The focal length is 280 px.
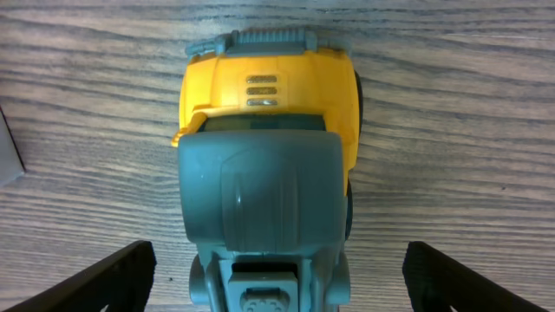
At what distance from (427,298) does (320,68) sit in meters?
0.07

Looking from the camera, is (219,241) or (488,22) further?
(488,22)

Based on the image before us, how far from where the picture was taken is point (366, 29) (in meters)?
0.11

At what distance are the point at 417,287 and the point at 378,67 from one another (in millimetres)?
82

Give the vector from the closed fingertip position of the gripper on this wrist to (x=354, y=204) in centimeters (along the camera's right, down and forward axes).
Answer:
(4.0, -1.0, 4.8)

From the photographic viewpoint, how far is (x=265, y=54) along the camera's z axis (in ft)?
0.26

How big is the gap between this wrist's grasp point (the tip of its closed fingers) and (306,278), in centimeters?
2.4

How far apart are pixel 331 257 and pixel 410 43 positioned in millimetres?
89

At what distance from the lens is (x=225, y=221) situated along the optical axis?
0.07m

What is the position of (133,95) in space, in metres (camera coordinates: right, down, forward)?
(-0.063, -0.026, 0.125)

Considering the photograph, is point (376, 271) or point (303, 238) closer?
point (303, 238)

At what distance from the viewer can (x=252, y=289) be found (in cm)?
7.1

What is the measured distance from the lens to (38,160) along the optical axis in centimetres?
14.1

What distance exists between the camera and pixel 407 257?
3.68 inches

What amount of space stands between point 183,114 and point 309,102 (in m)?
0.04

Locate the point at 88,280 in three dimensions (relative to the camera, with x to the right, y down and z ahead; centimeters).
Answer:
(-4.4, 2.9, 6.5)

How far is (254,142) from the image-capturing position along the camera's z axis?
0.06 metres

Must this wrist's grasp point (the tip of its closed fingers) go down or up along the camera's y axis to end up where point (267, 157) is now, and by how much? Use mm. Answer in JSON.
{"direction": "up", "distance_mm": 34}

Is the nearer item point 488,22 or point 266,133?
point 266,133

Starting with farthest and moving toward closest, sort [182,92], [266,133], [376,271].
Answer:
[376,271] → [182,92] → [266,133]

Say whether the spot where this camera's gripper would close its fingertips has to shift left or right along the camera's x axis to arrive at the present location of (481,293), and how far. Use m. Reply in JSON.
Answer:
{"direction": "right", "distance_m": 0.045}

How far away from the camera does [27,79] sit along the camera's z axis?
0.12 metres

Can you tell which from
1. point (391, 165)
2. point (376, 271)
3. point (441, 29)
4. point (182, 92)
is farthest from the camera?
point (376, 271)

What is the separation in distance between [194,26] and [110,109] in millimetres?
55

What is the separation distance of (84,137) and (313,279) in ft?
0.41

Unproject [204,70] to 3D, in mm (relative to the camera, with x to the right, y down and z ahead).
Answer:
(-21, -25, 82)

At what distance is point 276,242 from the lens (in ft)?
0.22
